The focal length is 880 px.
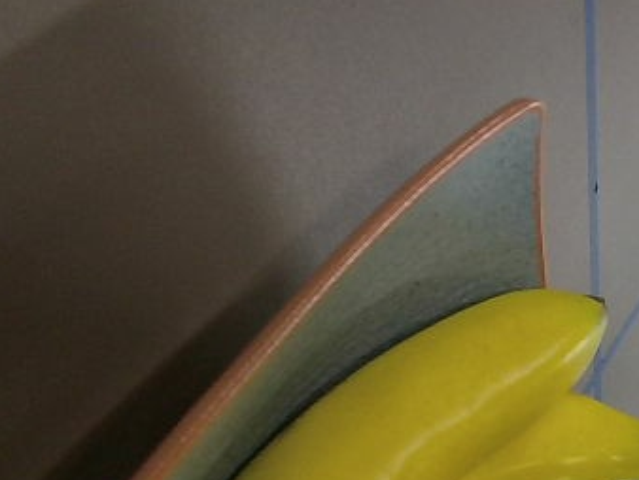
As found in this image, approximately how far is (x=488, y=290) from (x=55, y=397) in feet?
0.41

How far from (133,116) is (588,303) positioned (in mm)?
140

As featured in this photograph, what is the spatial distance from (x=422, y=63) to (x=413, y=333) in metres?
0.10

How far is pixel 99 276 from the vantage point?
21.1 centimetres

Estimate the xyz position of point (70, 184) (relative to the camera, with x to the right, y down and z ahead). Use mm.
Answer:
(-54, -12, 199)

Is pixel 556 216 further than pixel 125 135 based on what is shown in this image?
Yes

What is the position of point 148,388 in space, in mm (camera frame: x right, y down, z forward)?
(-44, 38, 231)

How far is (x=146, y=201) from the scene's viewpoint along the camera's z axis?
21.7 cm

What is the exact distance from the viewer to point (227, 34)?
0.23m

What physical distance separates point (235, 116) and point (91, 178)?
46mm

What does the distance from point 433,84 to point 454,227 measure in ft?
0.30

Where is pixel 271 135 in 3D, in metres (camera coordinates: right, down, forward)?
(-0.013, -0.029, 0.247)

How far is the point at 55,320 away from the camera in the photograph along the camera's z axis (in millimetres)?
204

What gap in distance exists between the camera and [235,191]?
9.46 inches

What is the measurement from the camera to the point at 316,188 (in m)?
0.27

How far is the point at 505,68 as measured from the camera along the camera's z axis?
34.6 centimetres

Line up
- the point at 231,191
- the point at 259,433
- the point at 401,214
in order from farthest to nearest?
1. the point at 231,191
2. the point at 259,433
3. the point at 401,214

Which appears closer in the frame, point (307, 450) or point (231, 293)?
point (307, 450)

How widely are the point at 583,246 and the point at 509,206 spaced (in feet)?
0.77

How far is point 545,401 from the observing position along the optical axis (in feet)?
0.80

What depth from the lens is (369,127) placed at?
28.2 centimetres

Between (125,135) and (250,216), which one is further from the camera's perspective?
(250,216)

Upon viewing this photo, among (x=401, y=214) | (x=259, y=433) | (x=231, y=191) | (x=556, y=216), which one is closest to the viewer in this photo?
(x=401, y=214)
